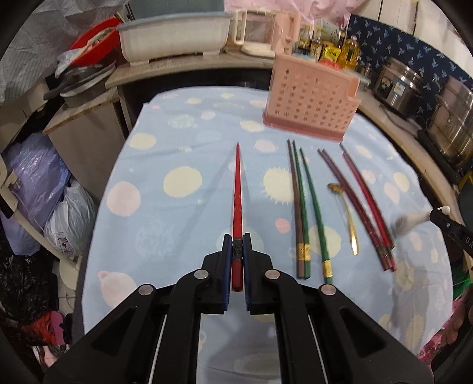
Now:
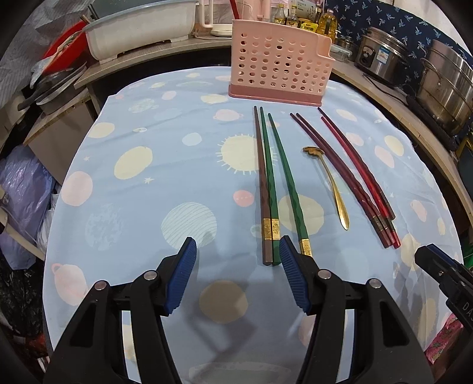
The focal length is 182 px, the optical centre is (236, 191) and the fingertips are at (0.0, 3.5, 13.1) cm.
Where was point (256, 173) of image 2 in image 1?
[292, 205]
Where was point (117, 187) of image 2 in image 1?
[167, 204]
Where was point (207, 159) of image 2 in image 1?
[252, 188]
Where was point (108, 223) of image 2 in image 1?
[162, 238]
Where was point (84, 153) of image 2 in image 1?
[128, 163]
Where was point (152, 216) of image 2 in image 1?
[207, 235]
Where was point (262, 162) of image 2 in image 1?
[297, 195]
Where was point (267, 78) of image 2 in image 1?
[300, 113]
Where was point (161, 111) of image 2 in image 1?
[203, 132]
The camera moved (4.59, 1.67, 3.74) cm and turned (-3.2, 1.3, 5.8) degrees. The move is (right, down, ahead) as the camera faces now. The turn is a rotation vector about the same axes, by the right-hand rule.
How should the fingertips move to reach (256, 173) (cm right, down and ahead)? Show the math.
Match in image 1: (292, 205)
Lens distortion: small
Without the rotation = (292, 205) rotated by (3.2, -1.3, -5.8) degrees = (288, 189)
Disparity in x = 288 − 256 = 32 px
Pixels from centre = 288 − 236 = 52 px
Depth = (focal length × move right − pixels from centre × move ahead) ÷ disparity = (182 × 4.59 − 52 × 3.74) ÷ 32 = (835.38 − 194.48) ÷ 32 = 640.9 ÷ 32 = 20.0 cm
Right of the camera = (x − centre x) × depth ÷ focal length = (256 − 236) × 20.0 ÷ 182 = 2.2 cm
Down from the camera = (y − centre y) × depth ÷ focal length = (173 − 191) × 20.0 ÷ 182 = -2.0 cm
Offset = (right, down, depth) − fingertips = (2.2, -2.0, 20.0) − (0.0, 3.5, 13.1) = (2.2, -5.5, 6.9) cm
Between the fingers? no
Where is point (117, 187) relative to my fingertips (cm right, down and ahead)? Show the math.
Match in image 1: (167, 204)
Lens distortion: too large to triangulate
Estimated depth ≈ 16.9 cm
Right of the camera ≈ -13.1 cm
Down from the camera ≈ -0.5 cm
Offset = (right, down, depth) − fingertips = (-13.1, -0.5, 16.9) − (0.0, 3.5, 13.1) = (-13.1, -4.0, 3.8) cm
Between the fingers? no
